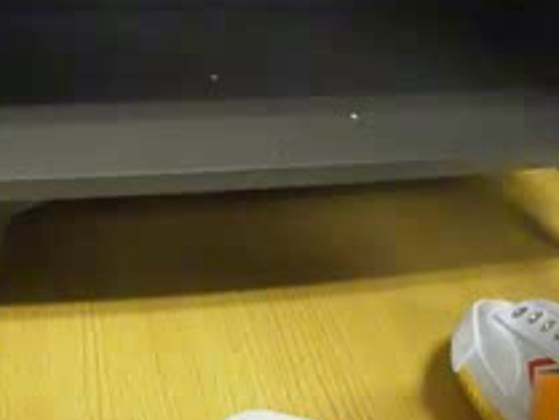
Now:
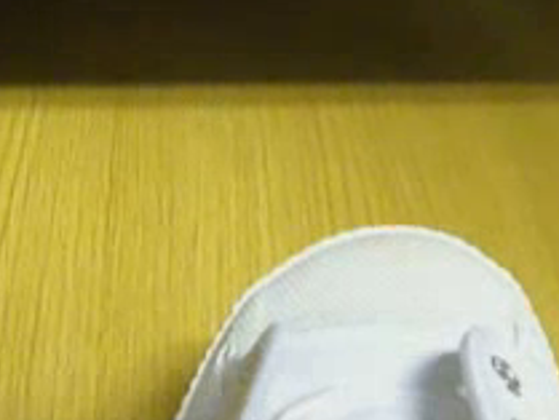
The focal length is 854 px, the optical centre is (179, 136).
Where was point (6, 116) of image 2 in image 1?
[79, 321]
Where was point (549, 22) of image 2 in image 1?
[417, 229]
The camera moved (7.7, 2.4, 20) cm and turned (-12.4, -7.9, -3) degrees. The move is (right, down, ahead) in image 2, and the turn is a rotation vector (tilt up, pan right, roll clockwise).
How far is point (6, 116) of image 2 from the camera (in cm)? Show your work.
Same point in image 1: (79, 321)
Lens distortion: too large to triangulate
Estimated depth: about 34.0 cm
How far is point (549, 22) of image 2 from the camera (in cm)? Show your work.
Same point in image 1: (417, 229)
Lens distortion: too large to triangulate
Estimated depth: about 40.2 cm
